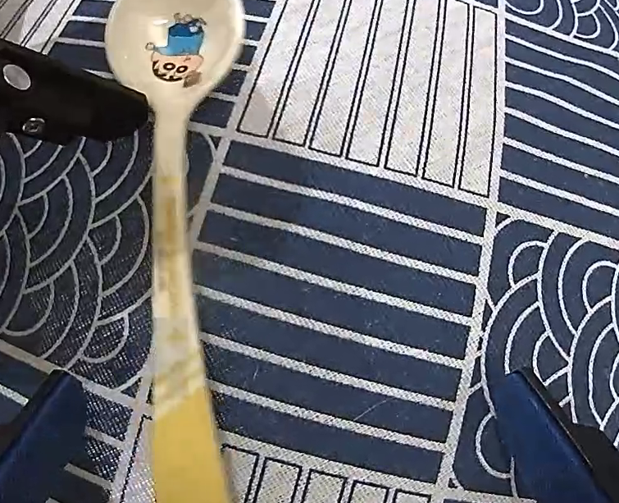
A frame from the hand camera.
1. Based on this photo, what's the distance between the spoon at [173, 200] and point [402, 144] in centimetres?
About 6.3 cm.
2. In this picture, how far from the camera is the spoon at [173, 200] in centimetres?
About 12.2 cm.
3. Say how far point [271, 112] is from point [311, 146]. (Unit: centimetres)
About 1.5 cm.
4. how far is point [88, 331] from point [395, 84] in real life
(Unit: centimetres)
About 10.8 cm.
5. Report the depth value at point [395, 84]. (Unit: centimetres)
About 14.1 cm.
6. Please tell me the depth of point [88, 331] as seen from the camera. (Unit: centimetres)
About 11.6 cm.
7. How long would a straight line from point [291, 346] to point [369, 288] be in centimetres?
About 2.3 cm.
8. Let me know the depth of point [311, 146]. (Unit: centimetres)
About 13.4 cm.
